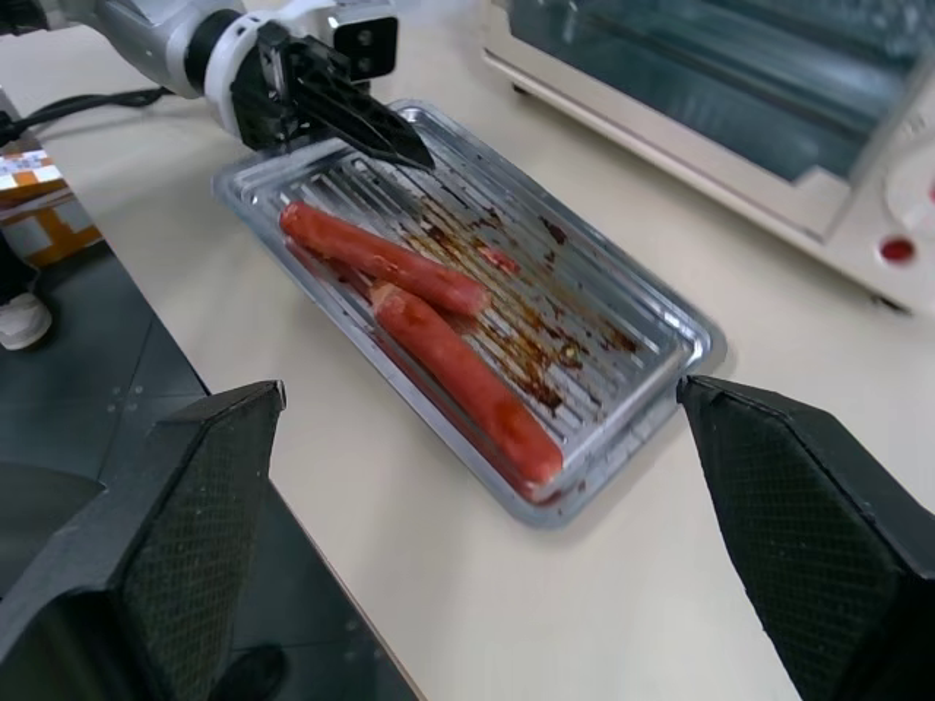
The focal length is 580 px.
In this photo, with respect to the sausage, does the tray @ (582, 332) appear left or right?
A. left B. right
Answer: B
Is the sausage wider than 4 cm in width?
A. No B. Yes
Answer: A
